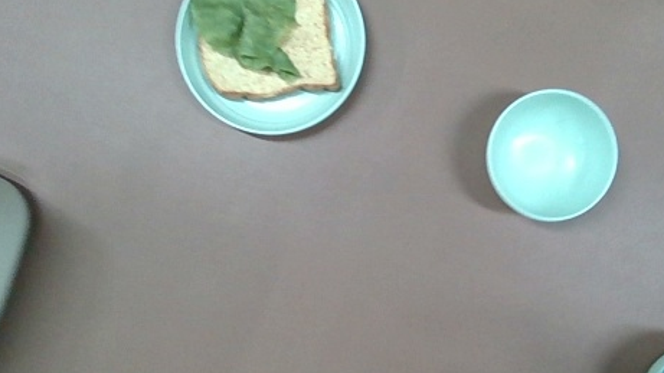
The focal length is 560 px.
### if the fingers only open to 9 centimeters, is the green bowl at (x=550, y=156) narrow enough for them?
No.

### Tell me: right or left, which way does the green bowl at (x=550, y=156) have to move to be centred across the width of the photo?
left

